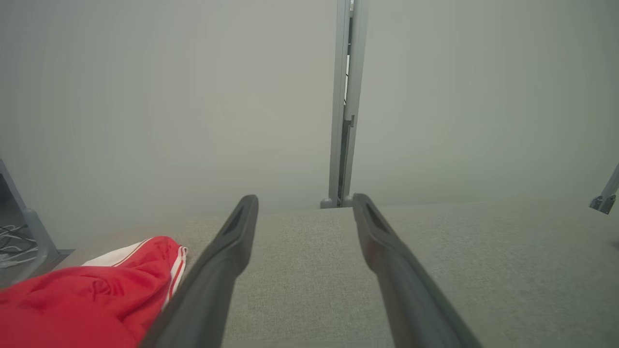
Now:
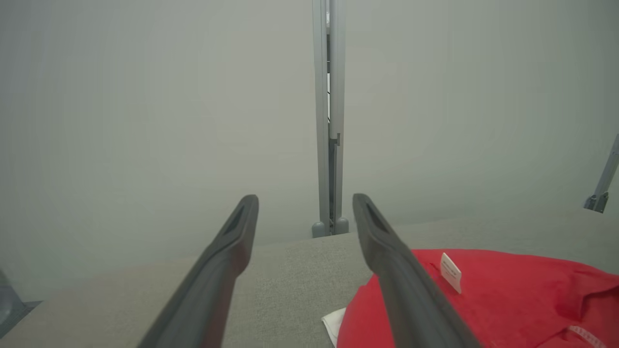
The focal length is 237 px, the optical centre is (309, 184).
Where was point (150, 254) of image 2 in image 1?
[171, 215]
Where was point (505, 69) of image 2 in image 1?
[523, 64]
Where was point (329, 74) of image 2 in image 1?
[348, 56]
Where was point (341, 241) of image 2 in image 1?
[346, 213]
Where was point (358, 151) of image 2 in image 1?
[370, 134]
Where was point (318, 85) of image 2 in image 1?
[337, 67]
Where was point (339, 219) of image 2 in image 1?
[347, 197]
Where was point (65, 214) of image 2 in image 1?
[97, 173]
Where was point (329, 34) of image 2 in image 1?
[352, 17]
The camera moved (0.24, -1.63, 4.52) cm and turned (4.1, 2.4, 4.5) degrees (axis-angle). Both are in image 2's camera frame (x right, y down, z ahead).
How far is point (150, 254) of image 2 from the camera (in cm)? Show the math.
Match in image 1: (171, 215)
Lens distortion: small
Without the rotation = (171, 215) rotated by (-4.1, -2.4, -4.5) degrees = (159, 245)
Parallax in x = 159 − 150 = 9 px, too small to triangulate
Estimated depth ≈ 68.2 cm
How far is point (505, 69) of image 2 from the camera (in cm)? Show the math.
Match in image 1: (523, 64)
Lens distortion: too large to triangulate
Estimated depth ≈ 63.1 cm
